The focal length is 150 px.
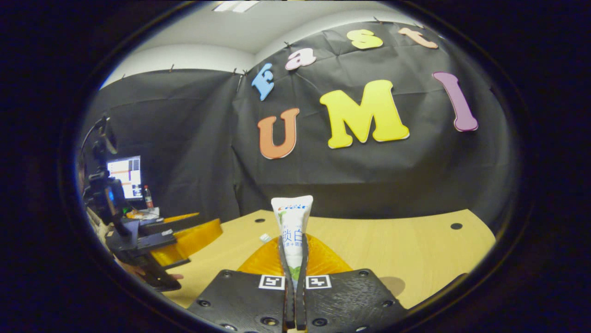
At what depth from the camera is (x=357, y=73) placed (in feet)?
1.744

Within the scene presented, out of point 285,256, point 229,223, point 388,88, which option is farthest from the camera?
point 229,223

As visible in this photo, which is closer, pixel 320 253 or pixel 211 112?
pixel 320 253

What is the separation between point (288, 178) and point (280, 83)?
0.759 metres

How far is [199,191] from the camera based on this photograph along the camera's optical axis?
922mm

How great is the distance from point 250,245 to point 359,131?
0.680 m

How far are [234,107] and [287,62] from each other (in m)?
0.715

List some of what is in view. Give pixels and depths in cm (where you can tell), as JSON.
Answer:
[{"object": "monitor", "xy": [124, 177]}, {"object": "wooden table", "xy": [397, 245], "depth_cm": 30.2}, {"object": "white toothpaste tube", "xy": [292, 221], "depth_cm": 13.9}]

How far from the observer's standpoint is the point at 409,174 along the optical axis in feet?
1.480

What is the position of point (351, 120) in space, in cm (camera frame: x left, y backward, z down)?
(-24.7, -60.1, -25.9)

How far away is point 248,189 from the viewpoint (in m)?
1.057

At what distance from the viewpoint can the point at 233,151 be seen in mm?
1174

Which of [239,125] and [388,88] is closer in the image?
[388,88]

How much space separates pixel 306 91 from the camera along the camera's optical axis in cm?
74.3

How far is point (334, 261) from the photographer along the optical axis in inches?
3.34

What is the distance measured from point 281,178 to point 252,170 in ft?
0.938

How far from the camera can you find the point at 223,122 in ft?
3.774

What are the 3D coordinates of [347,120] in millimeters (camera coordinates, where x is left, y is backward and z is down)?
(-231, -614, -262)
